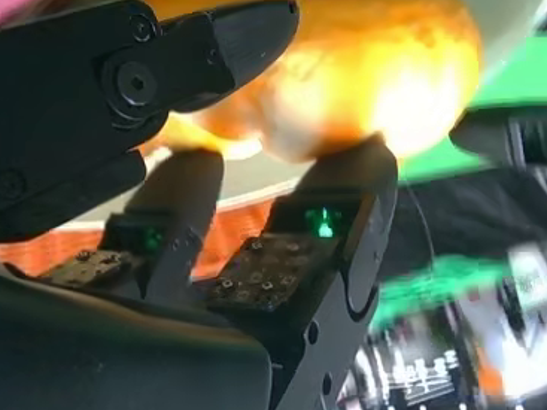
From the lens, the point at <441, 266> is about 38.2 inches away.
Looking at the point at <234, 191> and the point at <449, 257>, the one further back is the point at <449, 257>.
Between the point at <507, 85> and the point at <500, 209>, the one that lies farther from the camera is the point at <500, 209>.
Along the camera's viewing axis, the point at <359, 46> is 6.0 inches out.
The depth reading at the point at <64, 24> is 3.0 inches.
